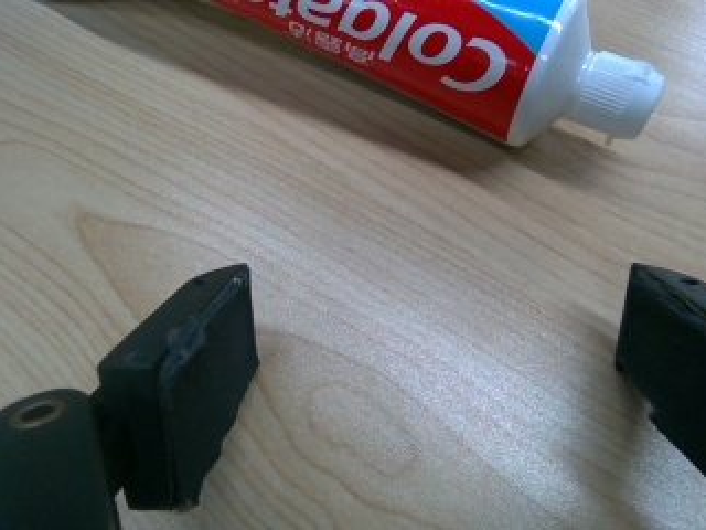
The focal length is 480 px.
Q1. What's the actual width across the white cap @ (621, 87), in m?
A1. About 0.017 meters, judging by the image.

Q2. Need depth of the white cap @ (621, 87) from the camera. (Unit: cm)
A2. 10.9 centimeters from the camera.

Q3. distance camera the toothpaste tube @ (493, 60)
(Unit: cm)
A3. Its depth is about 10.6 centimeters.

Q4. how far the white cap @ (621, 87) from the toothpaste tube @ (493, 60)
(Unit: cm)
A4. Approximately 3.0 centimeters.

